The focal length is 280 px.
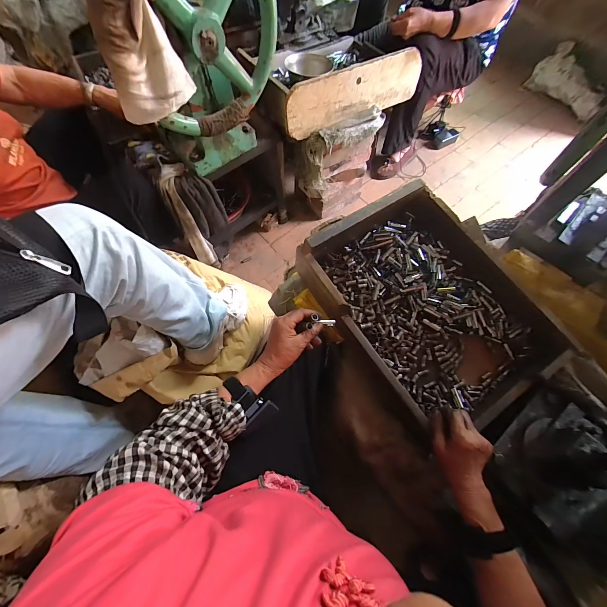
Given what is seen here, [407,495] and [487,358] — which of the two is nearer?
[407,495]

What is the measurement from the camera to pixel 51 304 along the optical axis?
0.35m

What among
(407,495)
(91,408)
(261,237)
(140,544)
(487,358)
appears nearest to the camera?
(140,544)

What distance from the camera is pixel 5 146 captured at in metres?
0.62

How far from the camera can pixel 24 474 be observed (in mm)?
521

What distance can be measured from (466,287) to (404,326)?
0.16 m

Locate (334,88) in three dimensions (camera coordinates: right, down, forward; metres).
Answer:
(0.089, -0.623, 0.804)

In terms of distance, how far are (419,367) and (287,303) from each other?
0.31 meters

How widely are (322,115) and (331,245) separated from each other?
0.51m

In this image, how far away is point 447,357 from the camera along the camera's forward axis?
56.3 centimetres

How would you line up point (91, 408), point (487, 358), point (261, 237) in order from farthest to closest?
point (261, 237)
point (91, 408)
point (487, 358)

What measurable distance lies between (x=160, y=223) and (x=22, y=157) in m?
0.34

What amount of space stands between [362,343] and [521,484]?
332 mm

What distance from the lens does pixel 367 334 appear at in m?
0.55

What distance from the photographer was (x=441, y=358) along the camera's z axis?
0.56 metres

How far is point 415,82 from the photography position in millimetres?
927

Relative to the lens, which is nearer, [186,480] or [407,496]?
[186,480]

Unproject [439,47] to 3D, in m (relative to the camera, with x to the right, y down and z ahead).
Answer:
(0.487, -0.918, 0.993)

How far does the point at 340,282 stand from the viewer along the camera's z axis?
573 millimetres

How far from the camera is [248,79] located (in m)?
0.64

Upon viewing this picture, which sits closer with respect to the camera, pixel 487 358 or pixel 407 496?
pixel 407 496

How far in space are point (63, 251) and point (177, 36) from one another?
46.5 cm

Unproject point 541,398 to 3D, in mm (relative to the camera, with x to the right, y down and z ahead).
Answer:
(440, 176, 513)
